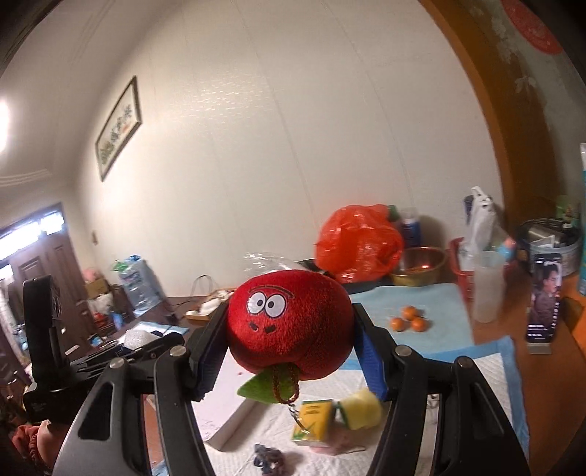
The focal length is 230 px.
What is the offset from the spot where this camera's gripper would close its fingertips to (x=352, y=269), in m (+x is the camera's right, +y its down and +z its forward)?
(0.183, 0.029, 0.528)

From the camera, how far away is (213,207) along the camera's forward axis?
1110 mm

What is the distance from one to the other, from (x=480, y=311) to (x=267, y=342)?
48.2 centimetres

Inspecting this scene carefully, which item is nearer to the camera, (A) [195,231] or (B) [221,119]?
(B) [221,119]

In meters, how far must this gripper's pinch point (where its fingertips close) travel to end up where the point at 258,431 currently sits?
0.343

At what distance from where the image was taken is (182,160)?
110.1 centimetres

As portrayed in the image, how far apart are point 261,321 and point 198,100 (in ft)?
4.109

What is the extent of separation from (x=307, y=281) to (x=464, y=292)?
0.522 metres

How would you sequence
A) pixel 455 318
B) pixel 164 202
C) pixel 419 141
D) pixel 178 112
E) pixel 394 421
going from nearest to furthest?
pixel 394 421
pixel 455 318
pixel 419 141
pixel 178 112
pixel 164 202

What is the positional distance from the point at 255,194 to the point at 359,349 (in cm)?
95.0

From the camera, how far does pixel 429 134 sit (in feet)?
1.994

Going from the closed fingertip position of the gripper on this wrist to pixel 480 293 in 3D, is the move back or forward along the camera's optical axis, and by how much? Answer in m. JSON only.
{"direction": "forward", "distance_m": 0.198}

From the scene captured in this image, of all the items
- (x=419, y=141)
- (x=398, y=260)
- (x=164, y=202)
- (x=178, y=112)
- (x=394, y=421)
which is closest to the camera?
(x=394, y=421)

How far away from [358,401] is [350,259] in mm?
451

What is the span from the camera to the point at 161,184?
1.236 metres

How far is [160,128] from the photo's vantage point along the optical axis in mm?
1103

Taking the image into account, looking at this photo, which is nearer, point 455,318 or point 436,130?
point 455,318

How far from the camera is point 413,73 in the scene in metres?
0.538

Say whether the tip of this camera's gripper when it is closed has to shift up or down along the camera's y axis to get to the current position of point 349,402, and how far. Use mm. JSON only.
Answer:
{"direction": "down", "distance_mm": 180}

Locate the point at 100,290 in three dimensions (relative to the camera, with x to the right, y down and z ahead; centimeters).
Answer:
(-285.2, 64.8, 243.4)

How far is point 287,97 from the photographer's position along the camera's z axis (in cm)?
76.6

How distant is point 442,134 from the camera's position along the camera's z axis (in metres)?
0.583

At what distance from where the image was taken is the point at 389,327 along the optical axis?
0.472 metres

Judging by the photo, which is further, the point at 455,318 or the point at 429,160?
the point at 429,160

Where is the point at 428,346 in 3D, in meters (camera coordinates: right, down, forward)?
(0.278, 0.200, 0.365)

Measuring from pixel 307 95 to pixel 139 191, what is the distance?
54.50 inches

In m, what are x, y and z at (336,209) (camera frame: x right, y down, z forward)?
(0.174, -0.146, 0.856)
